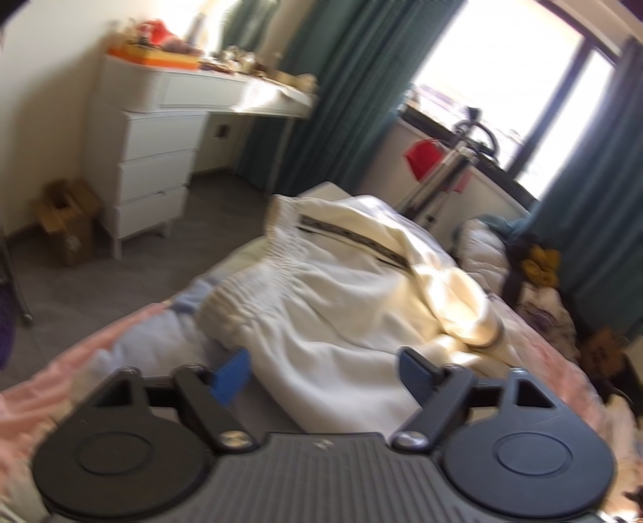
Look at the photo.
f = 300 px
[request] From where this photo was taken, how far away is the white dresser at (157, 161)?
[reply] Roughly 921 millimeters from the viewpoint.
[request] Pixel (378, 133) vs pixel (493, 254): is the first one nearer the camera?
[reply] No
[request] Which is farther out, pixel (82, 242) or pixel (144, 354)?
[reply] Pixel (82, 242) is deeper.
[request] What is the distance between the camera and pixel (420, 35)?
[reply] It's 1212 millimeters away.
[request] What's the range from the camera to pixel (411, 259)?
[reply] 538 millimeters.
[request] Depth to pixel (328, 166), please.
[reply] It's 1784 millimeters away.
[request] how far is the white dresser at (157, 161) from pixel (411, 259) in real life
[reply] Approximately 963 millimeters.
